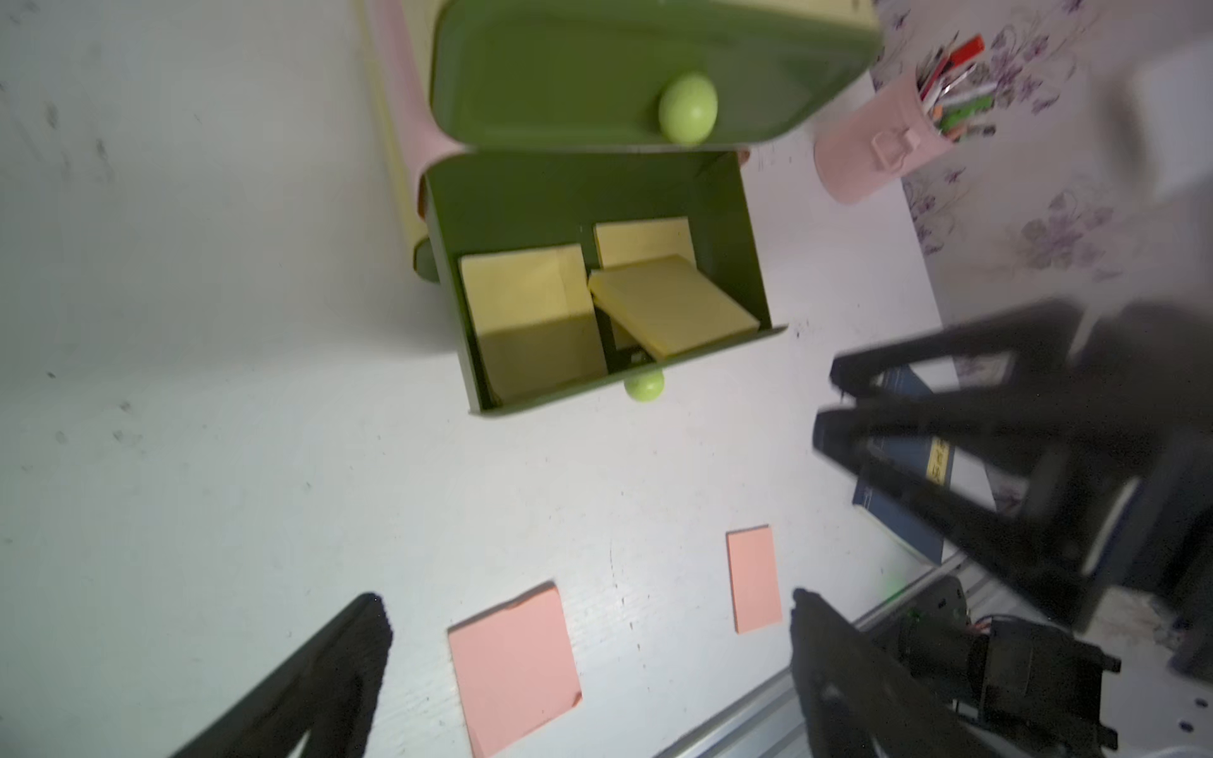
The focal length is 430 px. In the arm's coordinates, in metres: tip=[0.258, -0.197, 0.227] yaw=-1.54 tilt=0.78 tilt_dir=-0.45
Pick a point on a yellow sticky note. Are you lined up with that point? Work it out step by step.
Yellow sticky note: at (528, 295)
Spot straight below the gripper: (465, 517)
Gap right in the picture ~ 0.017 m
Gap up in the picture ~ 0.125 m
Picture right, in the arm's axes = (cos(yaw), sin(yaw)) = (cos(-1.54), sin(-1.54)) = (0.031, -1.000)
Picture up, in the arm's axes = (-sin(yaw), cos(yaw)) = (1.000, 0.031)
Move = gap right * picture right + gap up * picture up = 0.017 * (0.031, -1.000) + 0.125 * (1.000, 0.031) = (0.126, -0.013) m
New position = tip + move = (0.258, -0.197) + (0.126, -0.013) = (0.384, -0.210) m
Distance to move = sqrt(0.126**2 + (-0.013)**2) = 0.127 m
Lined up (within 0.02 m)? 0.127 >= 0.02, so no
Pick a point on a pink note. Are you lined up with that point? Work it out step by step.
Pink note: at (512, 649)
Spot straight below the gripper: (465, 517)
Gap right in the picture ~ 0.036 m
Gap up in the picture ~ -0.081 m
Picture right, in the arm's axes = (cos(yaw), sin(yaw)) = (cos(-1.54), sin(-1.54)) = (0.031, -1.000)
Picture up, in the arm's axes = (-sin(yaw), cos(yaw)) = (1.000, 0.031)
Move = gap right * picture right + gap up * picture up = 0.036 * (0.031, -1.000) + (-0.081) * (1.000, 0.031) = (-0.080, -0.039) m
New position = tip + move = (0.258, -0.197) + (-0.080, -0.039) = (0.178, -0.236) m
Distance to move = sqrt((-0.080)**2 + (-0.039)**2) = 0.089 m
Lined up (within 0.02 m)? 0.089 >= 0.02, so no
